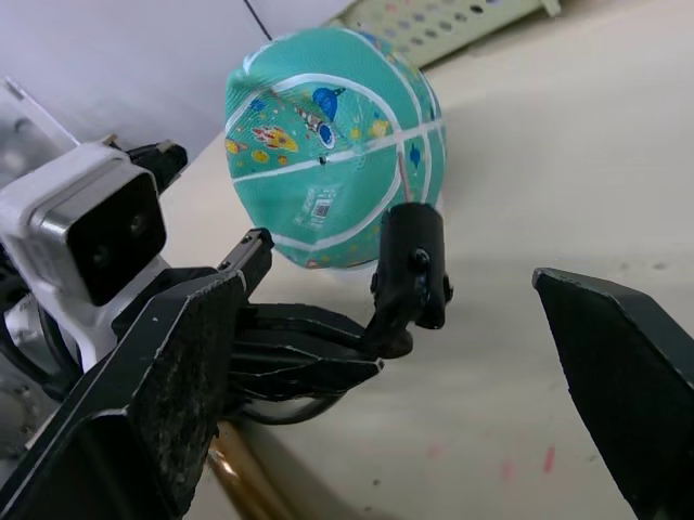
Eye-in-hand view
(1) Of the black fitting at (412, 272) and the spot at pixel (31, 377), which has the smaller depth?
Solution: The black fitting at (412, 272) is nearer the lens.
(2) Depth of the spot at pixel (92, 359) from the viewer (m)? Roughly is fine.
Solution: Its depth is about 0.16 m.
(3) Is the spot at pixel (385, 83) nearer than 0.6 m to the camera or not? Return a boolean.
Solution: True
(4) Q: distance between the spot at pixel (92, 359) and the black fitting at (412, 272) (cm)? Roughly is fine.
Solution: About 14 cm apart.
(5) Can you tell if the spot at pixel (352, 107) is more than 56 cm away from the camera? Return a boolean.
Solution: False
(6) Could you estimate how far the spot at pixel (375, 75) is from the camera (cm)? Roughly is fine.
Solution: 25 cm from the camera.
